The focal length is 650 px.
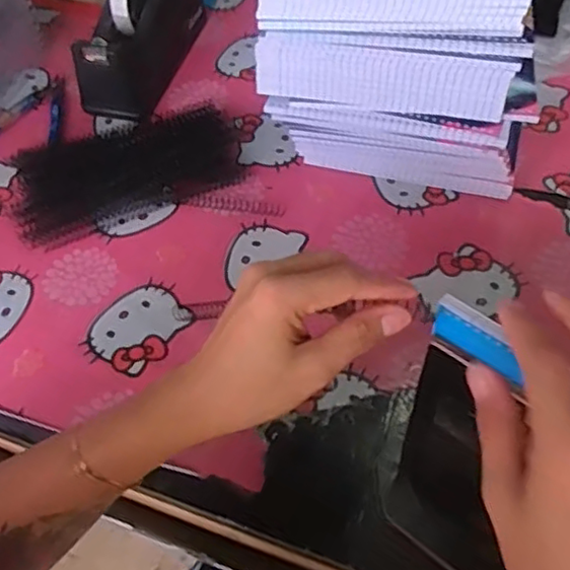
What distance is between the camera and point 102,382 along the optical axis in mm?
537

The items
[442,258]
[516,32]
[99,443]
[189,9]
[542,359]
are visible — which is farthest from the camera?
[189,9]

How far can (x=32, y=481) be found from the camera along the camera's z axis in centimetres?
37.5

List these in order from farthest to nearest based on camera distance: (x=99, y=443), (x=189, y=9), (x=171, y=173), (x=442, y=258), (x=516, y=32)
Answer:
(x=189, y=9) > (x=171, y=173) > (x=442, y=258) > (x=516, y=32) > (x=99, y=443)

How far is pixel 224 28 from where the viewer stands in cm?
85.7

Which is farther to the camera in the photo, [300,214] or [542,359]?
[300,214]

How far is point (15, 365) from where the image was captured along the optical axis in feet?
1.802

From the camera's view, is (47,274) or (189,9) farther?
(189,9)

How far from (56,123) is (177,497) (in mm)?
444

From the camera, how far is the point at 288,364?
346 millimetres

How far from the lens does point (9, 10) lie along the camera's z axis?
71.7 cm

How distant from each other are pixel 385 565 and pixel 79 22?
79.2 cm

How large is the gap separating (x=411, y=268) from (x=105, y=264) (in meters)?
0.278

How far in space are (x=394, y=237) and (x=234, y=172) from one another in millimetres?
175

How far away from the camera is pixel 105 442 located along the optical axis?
0.366 meters

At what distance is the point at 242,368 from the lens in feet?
1.125

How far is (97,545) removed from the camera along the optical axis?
133.0 centimetres

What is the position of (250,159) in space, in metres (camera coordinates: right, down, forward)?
(-0.036, -0.130, 0.665)

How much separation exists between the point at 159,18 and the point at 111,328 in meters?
0.367

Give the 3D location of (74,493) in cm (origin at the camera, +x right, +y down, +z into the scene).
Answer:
(-11.8, 11.5, 37.5)

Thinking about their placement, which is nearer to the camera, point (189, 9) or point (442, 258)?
point (442, 258)

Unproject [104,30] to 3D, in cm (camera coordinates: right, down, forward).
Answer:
(-20.2, -28.5, 70.4)

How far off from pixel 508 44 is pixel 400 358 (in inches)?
10.03
